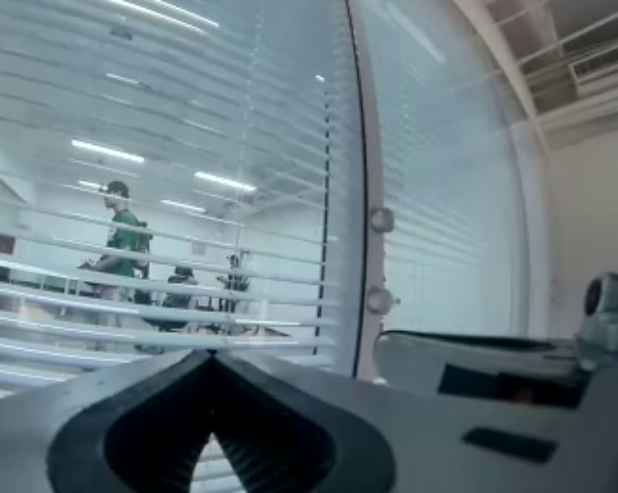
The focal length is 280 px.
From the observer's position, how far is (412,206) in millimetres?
478

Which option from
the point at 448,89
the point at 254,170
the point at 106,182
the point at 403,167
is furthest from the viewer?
the point at 448,89

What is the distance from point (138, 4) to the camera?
0.20 metres

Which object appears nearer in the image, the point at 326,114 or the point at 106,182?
the point at 106,182

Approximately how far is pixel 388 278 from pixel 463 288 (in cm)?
29.9

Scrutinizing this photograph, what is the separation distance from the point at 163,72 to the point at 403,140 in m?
0.40

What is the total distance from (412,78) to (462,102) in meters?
0.30

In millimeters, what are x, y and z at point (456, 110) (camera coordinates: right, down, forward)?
(404, -334, 712)

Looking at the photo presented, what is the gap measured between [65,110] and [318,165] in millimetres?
274

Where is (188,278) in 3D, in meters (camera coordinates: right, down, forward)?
(-0.101, 0.030, 0.231)

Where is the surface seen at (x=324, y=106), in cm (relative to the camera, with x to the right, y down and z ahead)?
(2.7, -17.9, 35.4)

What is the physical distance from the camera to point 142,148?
0.20 metres

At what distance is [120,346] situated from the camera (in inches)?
7.51

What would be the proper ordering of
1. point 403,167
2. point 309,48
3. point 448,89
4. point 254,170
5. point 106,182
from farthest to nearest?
point 448,89 → point 403,167 → point 309,48 → point 254,170 → point 106,182

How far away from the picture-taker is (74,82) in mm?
161

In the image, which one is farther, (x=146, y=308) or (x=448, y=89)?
(x=448, y=89)

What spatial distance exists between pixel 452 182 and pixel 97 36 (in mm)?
669

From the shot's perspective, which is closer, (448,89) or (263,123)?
(263,123)

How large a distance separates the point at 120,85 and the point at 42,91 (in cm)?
7.1

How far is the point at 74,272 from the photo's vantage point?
6.64 inches

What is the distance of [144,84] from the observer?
0.673 feet

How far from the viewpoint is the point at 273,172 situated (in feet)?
0.96

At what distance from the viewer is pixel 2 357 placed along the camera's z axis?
128 millimetres
